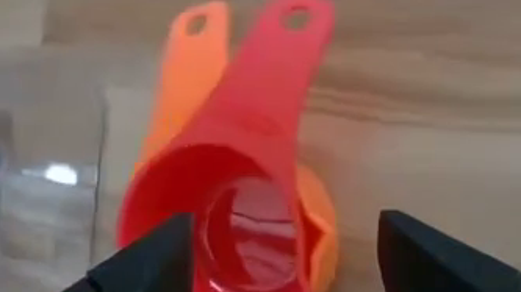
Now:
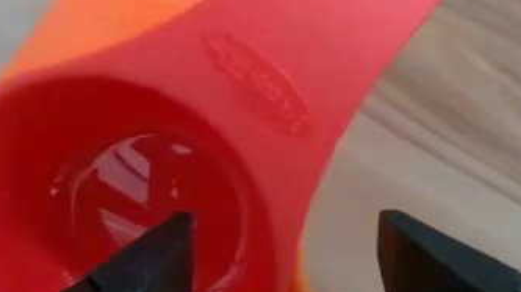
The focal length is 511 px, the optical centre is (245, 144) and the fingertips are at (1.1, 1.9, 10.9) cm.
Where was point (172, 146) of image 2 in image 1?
[247, 181]
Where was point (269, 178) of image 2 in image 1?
[272, 163]
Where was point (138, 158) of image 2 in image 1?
[240, 202]
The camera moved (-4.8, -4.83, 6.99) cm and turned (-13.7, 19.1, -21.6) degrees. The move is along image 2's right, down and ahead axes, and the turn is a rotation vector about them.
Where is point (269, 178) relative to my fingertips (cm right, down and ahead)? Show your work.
Match in image 1: (272, 163)
Lens distortion: small
Without the rotation = (272, 163) rotated by (13.7, -19.1, 21.6) degrees = (114, 15)
Disparity in y = 15 − 178 = -163 px
Pixels from centre = 15 − 144 = -129 px
Depth = (focal length × move down − pixels from centre × move ahead) ÷ disparity = (511 × (-4.83) − (-129) × 6.99) ÷ (-163) = (-2468.13 − (-901.71)) ÷ (-163) = -1566.42 ÷ (-163) = 9.6 cm
Right of the camera = (x − centre x) × depth ÷ focal length = (269 − 245) × 9.6 ÷ 511 = 0.5 cm
Down from the camera = (y − centre y) × depth ÷ focal length = (178 − 144) × 9.6 ÷ 511 = 0.6 cm
Offset = (right, down, depth) − fingertips = (0.5, 0.6, 9.6) − (1.1, 1.9, 10.9) = (-0.6, -1.3, -1.3) cm
Would the fingertips close on that exact spot? maybe
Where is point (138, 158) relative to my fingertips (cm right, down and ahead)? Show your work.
Match in image 1: (240, 202)
Lens distortion: small
Without the rotation = (240, 202) rotated by (13.7, -19.1, 21.6) degrees = (66, 41)
Disparity in y = 41 − 158 = -117 px
Pixels from centre = 41 − 144 = -103 px
Depth = (focal length × move down − pixels from centre × move ahead) ÷ disparity = (511 × (-4.83) − (-103) × 6.99) ÷ (-117) = (-2468.13 − (-719.97)) ÷ (-117) = -1748.16 ÷ (-117) = 14.9 cm
Right of the camera = (x − centre x) × depth ÷ focal length = (138 − 245) × 14.9 ÷ 511 = -3.1 cm
Down from the camera = (y − centre y) × depth ÷ focal length = (158 − 144) × 14.9 ÷ 511 = 0.4 cm
Offset = (right, down, depth) − fingertips = (-3.1, 0.4, 14.9) − (1.1, 1.9, 10.9) = (-4.2, -1.5, 4.0) cm
Would the fingertips close on that exact spot? no
